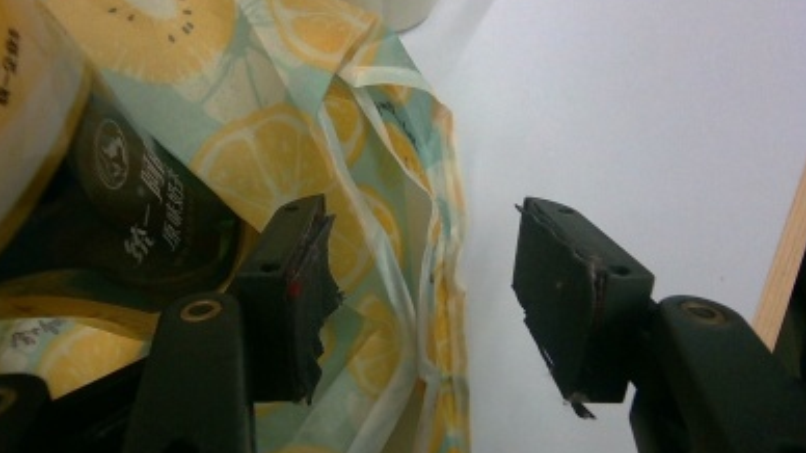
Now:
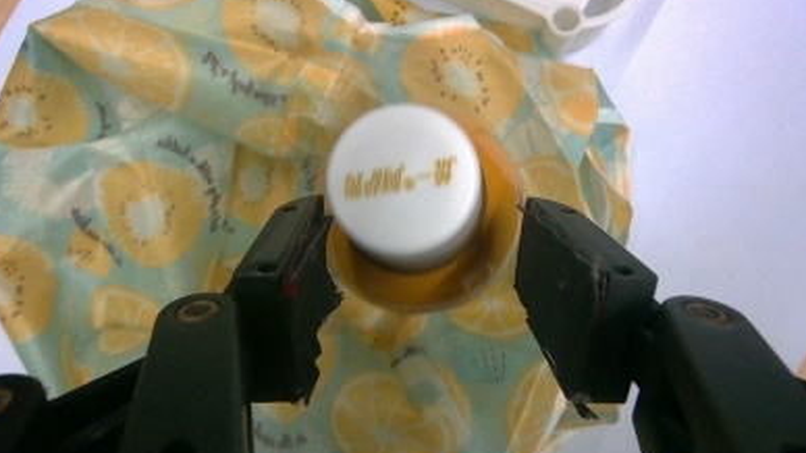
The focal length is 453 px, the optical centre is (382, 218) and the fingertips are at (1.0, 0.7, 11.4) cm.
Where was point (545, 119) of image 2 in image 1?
[264, 45]
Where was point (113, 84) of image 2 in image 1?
out of view
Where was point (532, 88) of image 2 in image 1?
[249, 3]
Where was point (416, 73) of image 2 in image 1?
out of view
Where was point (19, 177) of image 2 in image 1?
out of view
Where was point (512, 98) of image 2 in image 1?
[224, 22]
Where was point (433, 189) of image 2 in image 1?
out of view
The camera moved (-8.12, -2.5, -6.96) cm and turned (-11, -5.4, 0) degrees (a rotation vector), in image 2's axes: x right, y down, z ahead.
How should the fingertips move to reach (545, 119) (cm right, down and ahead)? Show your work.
In image 1: (264, 45)
Lens distortion: small
Corrected for the turn = (264, 45) rotated by (11, 5.4, 0) degrees = (299, -59)
Parallax in x = 299 - 545 = -246 px
Pixels from centre = 299 - 382 = -83 px
Depth = (focal length * move right - pixels from centre * move ahead) / parallax = (453 * (-8.12) - (-83) * (-6.96)) / (-246) = (-3678.36 - 577.68) / (-246) = -4256.04 / (-246) = 17.3 cm
Right of the camera = (x - centre x) * depth / focal length = (545 - 382) * 17.3 / 453 = 6.2 cm
Down from the camera = (y - centre y) * depth / focal length = (119 - 218) * 17.3 / 453 = -3.8 cm
From the fingertips = (right, down, depth) - fingertips = (6.2, -3.8, 17.3) - (1.0, 0.7, 11.4) = (5.2, -4.5, 5.9) cm
Between the fingers? no
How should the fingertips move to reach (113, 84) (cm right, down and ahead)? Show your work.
In image 1: out of view, so can't triangulate
Estimated depth ~ 18.1 cm
Right of the camera ~ -10.9 cm
Down from the camera ~ -5.4 cm
From the fingertips = (right, down, depth) - fingertips = (-10.9, -5.4, 18.1) - (1.0, 0.7, 11.4) = (-11.9, -6.1, 6.7) cm
Between the fingers? no
